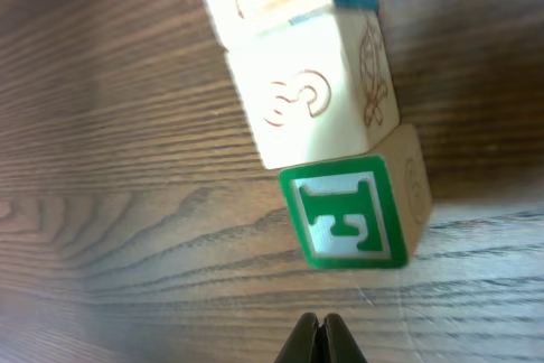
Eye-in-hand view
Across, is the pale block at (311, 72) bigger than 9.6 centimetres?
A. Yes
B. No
B
